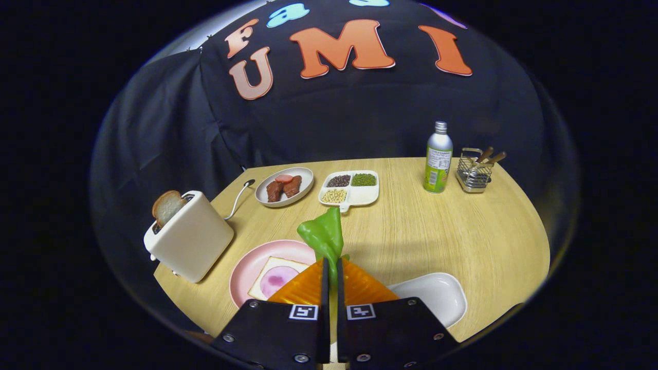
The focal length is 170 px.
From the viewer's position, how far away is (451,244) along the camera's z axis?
25.0 cm

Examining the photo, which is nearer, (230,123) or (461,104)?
(461,104)

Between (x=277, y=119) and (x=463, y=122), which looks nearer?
(x=463, y=122)

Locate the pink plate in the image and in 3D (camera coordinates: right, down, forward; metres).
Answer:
(252, 264), at (-0.168, 0.173, 0.288)

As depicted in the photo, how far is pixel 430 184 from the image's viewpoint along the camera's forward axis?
369 mm

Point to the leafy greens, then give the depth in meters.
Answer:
[324, 237], 0.148 meters

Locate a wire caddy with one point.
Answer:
[475, 172]

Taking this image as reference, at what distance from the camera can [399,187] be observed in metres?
0.428

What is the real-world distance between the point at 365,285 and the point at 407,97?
63.8 cm

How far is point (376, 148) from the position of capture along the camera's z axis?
66.6 cm

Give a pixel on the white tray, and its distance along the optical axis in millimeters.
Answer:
(437, 295), 172 millimeters

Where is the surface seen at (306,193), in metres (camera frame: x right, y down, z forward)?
(-0.079, 0.008, 0.484)

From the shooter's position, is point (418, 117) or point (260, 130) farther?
point (260, 130)

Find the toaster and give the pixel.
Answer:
(190, 239)

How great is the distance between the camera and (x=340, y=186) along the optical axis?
1.550ft

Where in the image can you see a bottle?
(438, 157)

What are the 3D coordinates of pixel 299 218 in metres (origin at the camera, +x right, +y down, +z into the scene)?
(-0.084, 0.076, 0.414)

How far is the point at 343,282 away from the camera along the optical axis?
100 millimetres

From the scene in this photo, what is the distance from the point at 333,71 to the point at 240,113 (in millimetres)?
613

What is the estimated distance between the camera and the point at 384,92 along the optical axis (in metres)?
0.487

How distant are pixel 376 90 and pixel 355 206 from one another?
48.0 centimetres

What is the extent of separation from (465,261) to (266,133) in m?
1.005

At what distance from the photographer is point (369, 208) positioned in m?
0.389
